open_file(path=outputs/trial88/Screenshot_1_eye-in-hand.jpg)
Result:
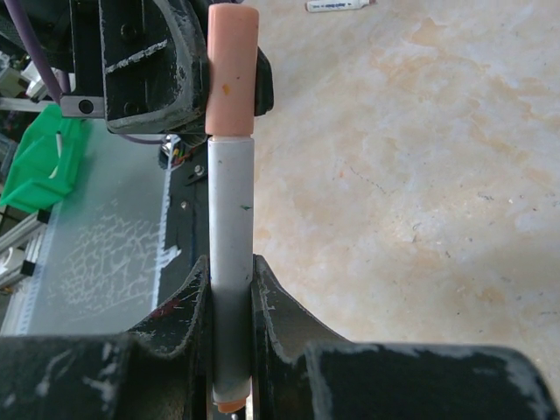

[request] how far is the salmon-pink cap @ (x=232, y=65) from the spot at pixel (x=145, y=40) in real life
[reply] about 7.4 cm
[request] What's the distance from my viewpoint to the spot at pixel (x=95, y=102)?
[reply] about 15.5 cm
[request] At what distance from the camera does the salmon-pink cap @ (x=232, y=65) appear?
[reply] about 9.3 cm
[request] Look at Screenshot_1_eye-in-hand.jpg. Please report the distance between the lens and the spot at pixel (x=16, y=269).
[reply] about 68.2 cm
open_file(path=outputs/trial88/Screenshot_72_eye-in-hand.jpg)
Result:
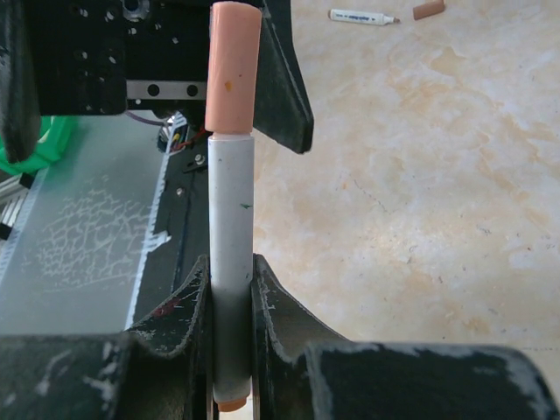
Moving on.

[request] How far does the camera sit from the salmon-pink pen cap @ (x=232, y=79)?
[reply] about 9.2 cm
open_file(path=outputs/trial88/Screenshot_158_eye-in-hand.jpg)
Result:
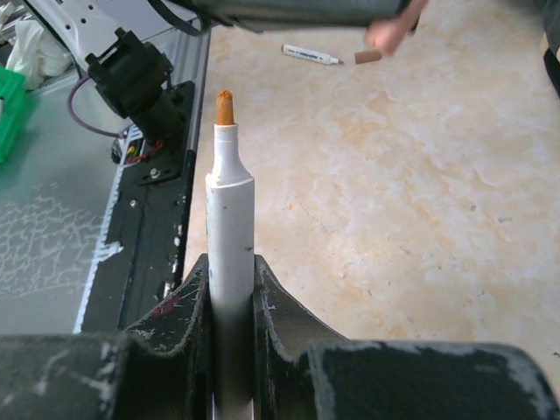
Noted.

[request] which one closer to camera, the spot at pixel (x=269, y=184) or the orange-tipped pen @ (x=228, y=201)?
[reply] the orange-tipped pen @ (x=228, y=201)
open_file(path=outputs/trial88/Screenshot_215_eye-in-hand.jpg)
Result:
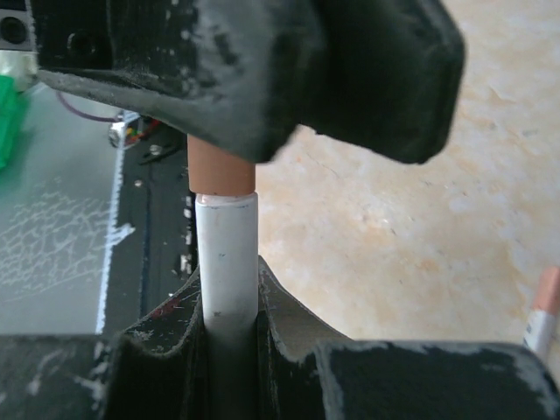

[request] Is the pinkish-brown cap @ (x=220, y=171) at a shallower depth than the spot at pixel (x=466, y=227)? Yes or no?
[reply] yes
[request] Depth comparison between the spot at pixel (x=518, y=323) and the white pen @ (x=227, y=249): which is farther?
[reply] the spot at pixel (x=518, y=323)
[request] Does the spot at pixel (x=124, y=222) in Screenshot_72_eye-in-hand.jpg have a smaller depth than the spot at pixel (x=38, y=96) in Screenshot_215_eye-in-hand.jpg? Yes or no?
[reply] yes
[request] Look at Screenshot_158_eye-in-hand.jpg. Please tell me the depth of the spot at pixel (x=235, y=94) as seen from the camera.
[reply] about 55.2 cm
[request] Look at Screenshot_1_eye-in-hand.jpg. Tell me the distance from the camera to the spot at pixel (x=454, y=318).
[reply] about 26.3 cm
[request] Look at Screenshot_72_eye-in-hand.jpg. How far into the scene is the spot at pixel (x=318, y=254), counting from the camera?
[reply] about 35.0 cm
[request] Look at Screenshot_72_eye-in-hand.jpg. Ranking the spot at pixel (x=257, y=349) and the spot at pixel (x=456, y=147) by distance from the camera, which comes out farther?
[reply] the spot at pixel (x=456, y=147)
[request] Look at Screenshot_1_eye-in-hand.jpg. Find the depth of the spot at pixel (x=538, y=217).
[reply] about 26.0 cm
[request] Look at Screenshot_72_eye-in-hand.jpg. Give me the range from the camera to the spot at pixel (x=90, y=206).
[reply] about 57.4 cm
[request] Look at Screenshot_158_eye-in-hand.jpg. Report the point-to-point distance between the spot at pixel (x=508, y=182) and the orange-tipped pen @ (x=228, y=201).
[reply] about 32.9 cm
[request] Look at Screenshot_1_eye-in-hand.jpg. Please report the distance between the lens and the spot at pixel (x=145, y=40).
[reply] about 14.5 cm
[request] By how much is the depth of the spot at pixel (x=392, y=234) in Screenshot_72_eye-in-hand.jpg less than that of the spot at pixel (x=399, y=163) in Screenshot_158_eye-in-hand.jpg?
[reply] 6.7 cm
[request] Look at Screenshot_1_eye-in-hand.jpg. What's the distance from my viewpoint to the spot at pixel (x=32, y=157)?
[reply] about 78.4 cm
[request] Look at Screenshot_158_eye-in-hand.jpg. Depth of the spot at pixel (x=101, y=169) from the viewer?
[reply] about 55.8 cm
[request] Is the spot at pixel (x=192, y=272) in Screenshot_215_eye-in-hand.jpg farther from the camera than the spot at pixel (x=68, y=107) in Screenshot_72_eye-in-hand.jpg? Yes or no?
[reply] yes
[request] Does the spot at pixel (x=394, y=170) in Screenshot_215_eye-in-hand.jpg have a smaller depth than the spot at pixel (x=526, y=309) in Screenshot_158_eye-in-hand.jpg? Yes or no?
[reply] no
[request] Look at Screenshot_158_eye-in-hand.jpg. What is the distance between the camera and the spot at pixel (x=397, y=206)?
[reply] about 36.8 cm
